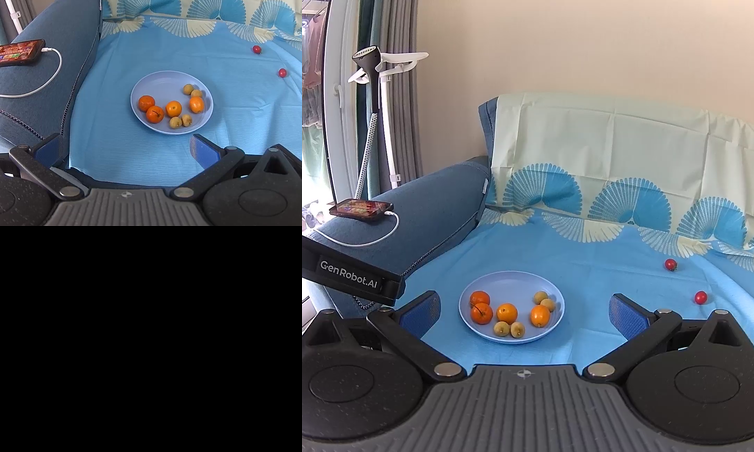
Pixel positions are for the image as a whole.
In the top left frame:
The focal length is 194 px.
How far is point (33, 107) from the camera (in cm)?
31.5
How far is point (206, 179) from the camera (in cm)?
6.7
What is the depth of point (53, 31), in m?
0.456
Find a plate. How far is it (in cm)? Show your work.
Pixel: (159, 81)
Opposite edges: (132, 89), (211, 115)
Size in pixels = √((211 - 132)² + (115 - 89)²) = 83 px
True size ≈ 19.6 cm
Depth = focal length × true size / size in pixels = 194 × 19.6 / 83 = 45.8 cm
